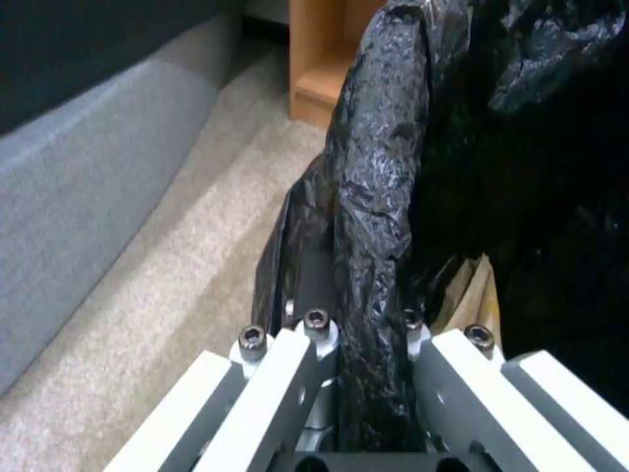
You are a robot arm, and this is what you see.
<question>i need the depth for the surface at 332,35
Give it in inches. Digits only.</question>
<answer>32.1</answer>
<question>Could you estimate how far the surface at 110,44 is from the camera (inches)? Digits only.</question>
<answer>15.8</answer>
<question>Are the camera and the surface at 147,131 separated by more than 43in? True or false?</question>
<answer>False</answer>
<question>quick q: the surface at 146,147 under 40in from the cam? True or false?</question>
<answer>True</answer>
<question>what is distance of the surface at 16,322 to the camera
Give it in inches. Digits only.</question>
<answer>14.1</answer>
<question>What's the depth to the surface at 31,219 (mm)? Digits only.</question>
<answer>354</answer>
